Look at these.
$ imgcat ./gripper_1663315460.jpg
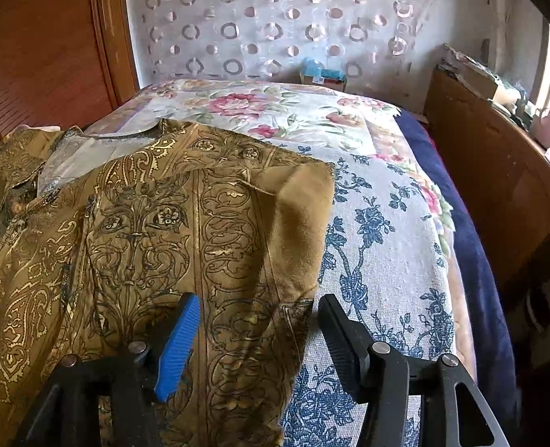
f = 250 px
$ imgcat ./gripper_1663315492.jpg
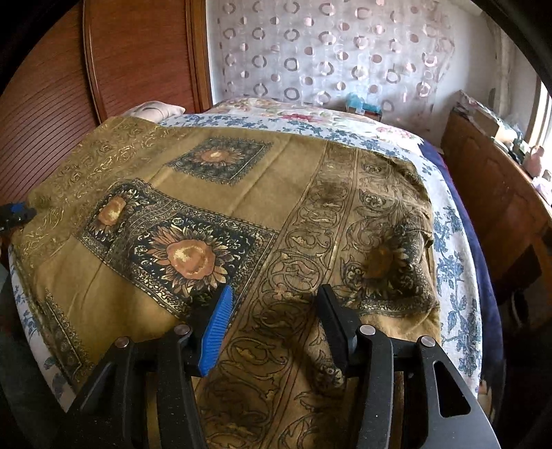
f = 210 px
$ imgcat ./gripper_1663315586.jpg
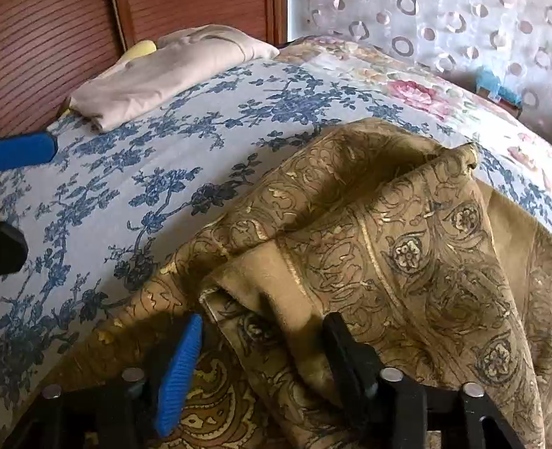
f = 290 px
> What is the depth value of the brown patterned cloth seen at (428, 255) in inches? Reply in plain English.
From the look of it, the brown patterned cloth seen at (428, 255) is 4.4 inches from the camera.
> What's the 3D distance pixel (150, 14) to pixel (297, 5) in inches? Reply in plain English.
In the real scene, pixel (150, 14) and pixel (297, 5) are separated by 58.5 inches, point to point.
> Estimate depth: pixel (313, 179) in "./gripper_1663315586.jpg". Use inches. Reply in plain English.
From the look of it, pixel (313, 179) in "./gripper_1663315586.jpg" is 5.6 inches from the camera.
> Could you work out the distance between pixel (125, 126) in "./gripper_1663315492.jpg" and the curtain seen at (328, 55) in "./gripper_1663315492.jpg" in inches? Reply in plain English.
The segment joining pixel (125, 126) in "./gripper_1663315492.jpg" and the curtain seen at (328, 55) in "./gripper_1663315492.jpg" has a length of 71.3 inches.
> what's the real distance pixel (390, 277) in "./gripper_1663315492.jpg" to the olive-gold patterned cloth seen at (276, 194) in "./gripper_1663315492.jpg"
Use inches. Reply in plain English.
Going straight from pixel (390, 277) in "./gripper_1663315492.jpg" to the olive-gold patterned cloth seen at (276, 194) in "./gripper_1663315492.jpg" covers 3.8 inches.
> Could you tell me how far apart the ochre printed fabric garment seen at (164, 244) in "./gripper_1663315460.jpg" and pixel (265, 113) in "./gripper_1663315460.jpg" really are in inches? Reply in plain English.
The direct distance between the ochre printed fabric garment seen at (164, 244) in "./gripper_1663315460.jpg" and pixel (265, 113) in "./gripper_1663315460.jpg" works out to 33.7 inches.
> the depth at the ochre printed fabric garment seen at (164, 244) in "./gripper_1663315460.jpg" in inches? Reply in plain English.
From where the picture was taken, the ochre printed fabric garment seen at (164, 244) in "./gripper_1663315460.jpg" is about 5.4 inches away.
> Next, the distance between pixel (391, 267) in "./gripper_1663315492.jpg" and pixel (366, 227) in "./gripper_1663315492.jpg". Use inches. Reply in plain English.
Pixel (366, 227) in "./gripper_1663315492.jpg" lies at a distance from pixel (391, 267) in "./gripper_1663315492.jpg" of about 1.3 inches.
